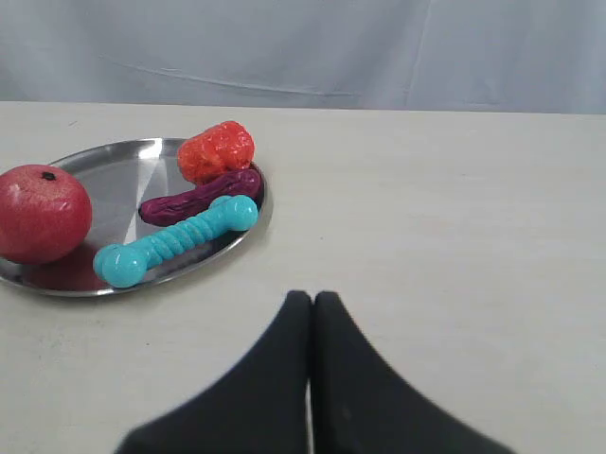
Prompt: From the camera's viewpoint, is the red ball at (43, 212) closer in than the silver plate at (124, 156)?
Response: yes

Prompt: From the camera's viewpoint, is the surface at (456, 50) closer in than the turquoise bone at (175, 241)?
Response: no

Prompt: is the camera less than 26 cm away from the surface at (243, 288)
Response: no

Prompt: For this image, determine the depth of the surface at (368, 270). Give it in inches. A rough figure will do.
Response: Roughly 16 in from the viewpoint.

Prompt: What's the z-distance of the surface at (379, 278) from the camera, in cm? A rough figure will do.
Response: 39 cm from the camera.

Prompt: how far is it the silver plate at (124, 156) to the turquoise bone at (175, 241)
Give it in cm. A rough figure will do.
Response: It's about 21 cm.

